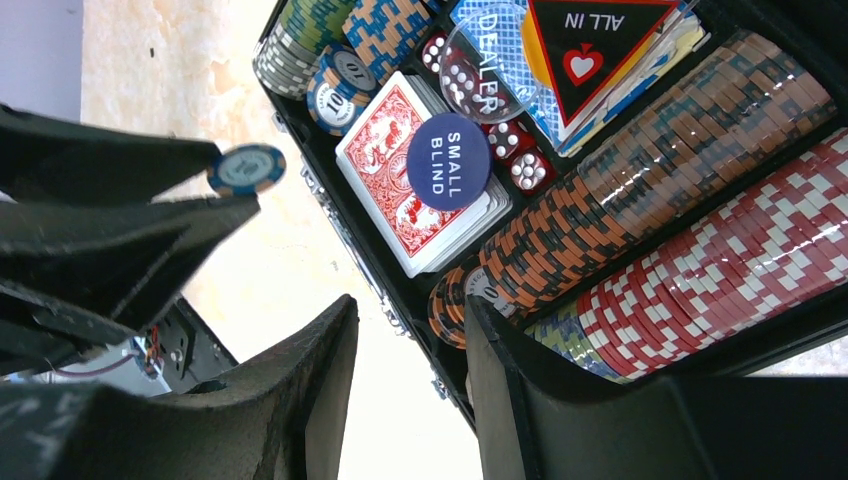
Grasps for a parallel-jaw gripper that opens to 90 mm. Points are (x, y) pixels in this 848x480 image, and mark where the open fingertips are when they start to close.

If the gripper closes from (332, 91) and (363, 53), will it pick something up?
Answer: Yes

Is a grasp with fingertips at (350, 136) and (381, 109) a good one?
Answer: No

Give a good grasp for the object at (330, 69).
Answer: [[320, 98], [382, 51]]

